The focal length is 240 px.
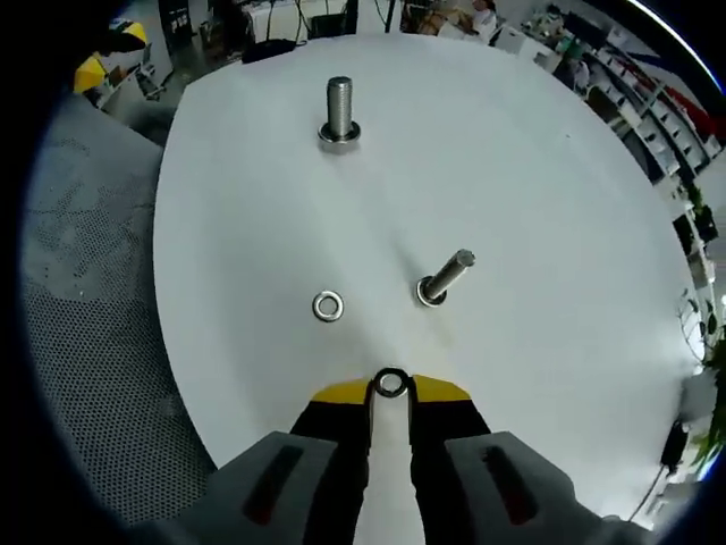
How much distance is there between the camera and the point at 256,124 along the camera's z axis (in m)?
0.200

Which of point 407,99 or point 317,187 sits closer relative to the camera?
point 317,187

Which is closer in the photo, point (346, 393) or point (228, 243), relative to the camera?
point (346, 393)

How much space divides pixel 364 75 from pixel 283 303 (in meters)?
0.321

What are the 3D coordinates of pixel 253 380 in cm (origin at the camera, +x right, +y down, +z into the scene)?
(-8.0, 6.8, 12.4)

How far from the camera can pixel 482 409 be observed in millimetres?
132

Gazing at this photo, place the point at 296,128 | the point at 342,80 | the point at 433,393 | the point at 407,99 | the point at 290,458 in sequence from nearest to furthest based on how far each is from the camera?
the point at 290,458, the point at 433,393, the point at 342,80, the point at 296,128, the point at 407,99

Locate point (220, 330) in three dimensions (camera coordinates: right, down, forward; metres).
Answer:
(-0.107, 0.039, 0.131)

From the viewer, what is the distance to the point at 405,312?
150 mm

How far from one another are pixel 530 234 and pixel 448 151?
0.110 metres

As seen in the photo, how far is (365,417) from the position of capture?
0.238ft

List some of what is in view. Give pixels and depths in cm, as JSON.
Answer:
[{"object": "small threaded stud", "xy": [444, 277], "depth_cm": 11.7}, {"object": "larger threaded stud", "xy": [339, 111], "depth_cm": 15.4}, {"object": "white table", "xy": [545, 204], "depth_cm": 20.1}, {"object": "small washer", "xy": [390, 383], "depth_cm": 13.2}]

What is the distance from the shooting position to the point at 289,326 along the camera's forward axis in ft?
0.456

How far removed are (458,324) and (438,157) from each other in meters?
0.151

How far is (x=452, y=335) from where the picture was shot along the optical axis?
0.484 ft

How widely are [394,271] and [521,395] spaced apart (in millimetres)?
132

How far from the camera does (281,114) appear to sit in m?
0.208

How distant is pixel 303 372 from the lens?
13.0 cm
